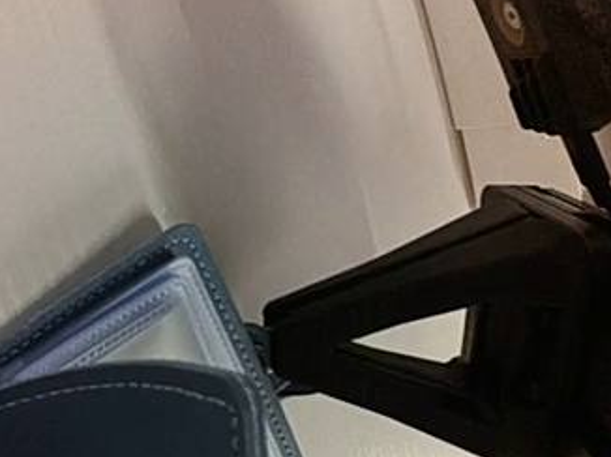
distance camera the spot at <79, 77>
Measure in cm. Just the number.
14.2
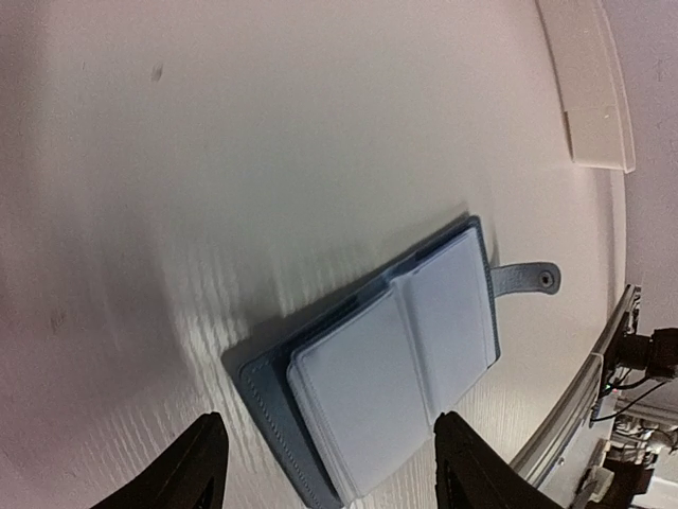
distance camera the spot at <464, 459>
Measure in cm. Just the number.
7.1
